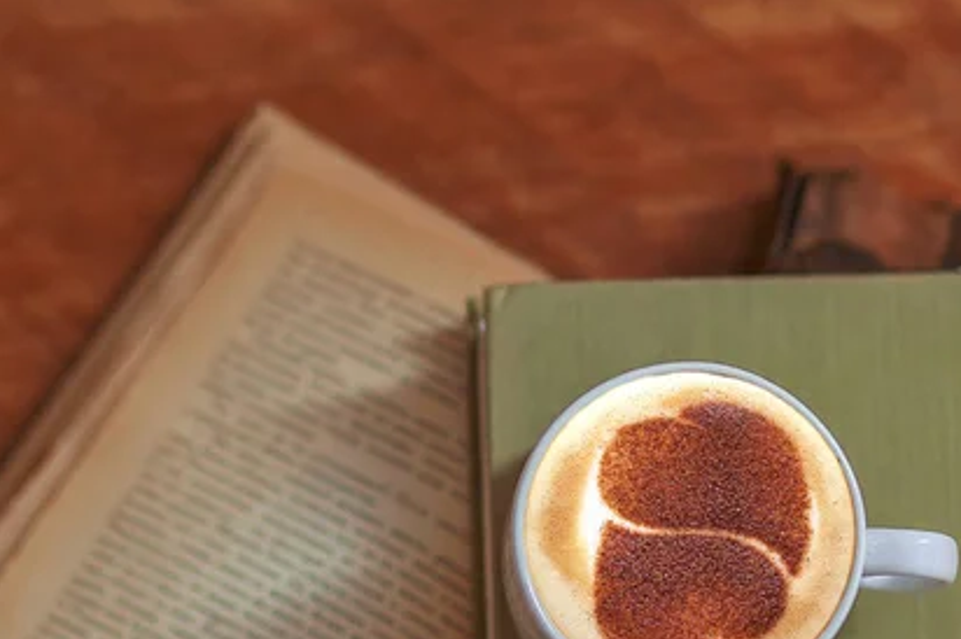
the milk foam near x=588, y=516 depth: 0.516 m.
